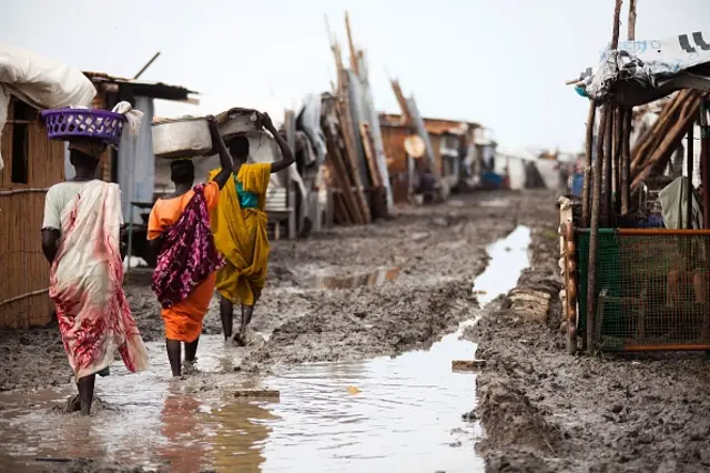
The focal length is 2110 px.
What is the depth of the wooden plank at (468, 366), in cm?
1553.0
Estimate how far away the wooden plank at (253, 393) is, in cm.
1348.6
